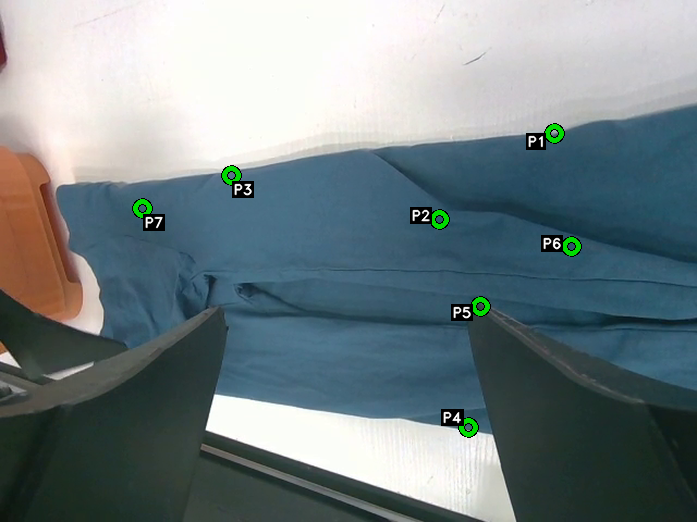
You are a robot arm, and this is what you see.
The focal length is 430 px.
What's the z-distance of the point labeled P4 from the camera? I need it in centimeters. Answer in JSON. {"value_cm": 31.0}
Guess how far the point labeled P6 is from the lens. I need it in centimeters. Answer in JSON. {"value_cm": 24.7}
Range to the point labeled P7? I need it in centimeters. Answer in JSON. {"value_cm": 44.8}
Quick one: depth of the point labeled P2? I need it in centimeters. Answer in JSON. {"value_cm": 29.5}
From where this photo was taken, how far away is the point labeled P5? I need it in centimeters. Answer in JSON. {"value_cm": 14.3}
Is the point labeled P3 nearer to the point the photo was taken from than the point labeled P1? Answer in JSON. {"value": false}
